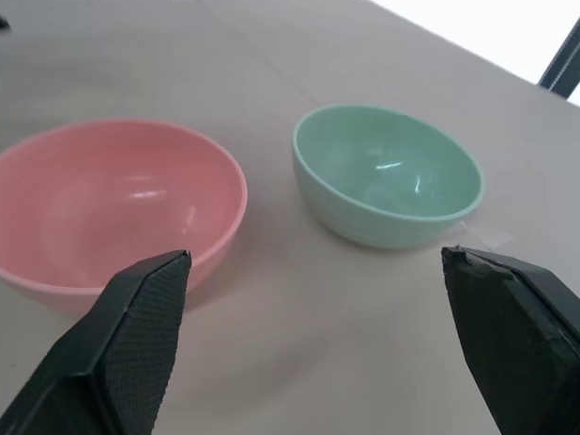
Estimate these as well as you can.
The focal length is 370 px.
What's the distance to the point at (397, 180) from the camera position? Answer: roughly 12.0 inches
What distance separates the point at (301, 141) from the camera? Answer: roughly 10.5 inches
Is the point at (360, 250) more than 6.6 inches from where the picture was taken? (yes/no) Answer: yes
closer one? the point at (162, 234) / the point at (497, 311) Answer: the point at (497, 311)
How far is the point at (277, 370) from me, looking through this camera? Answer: roughly 7.4 inches
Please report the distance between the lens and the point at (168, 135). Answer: roughly 9.1 inches
